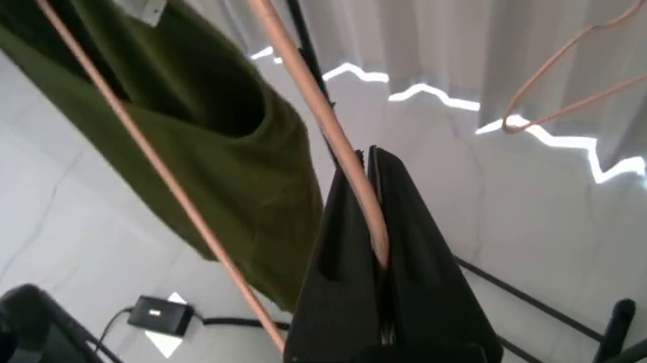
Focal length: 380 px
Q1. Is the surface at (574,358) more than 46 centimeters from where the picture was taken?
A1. Yep.

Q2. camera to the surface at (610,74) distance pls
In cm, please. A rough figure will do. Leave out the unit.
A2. 102

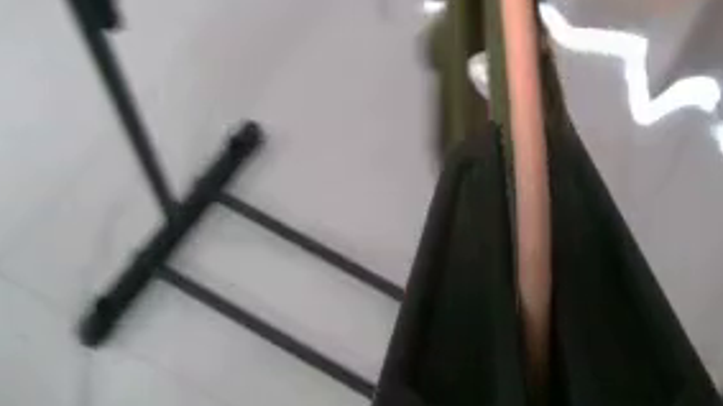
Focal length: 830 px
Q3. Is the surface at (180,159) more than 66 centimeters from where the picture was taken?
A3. Yep.

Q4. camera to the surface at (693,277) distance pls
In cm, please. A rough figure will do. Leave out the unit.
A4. 123

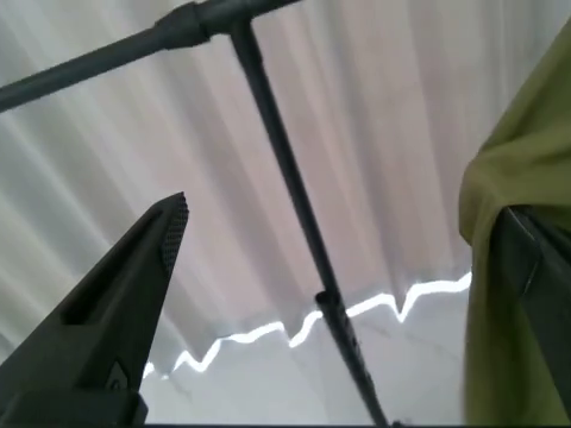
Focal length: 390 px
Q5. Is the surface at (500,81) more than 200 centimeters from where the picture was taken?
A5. Nope.

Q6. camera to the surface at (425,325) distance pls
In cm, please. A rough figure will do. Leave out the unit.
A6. 129

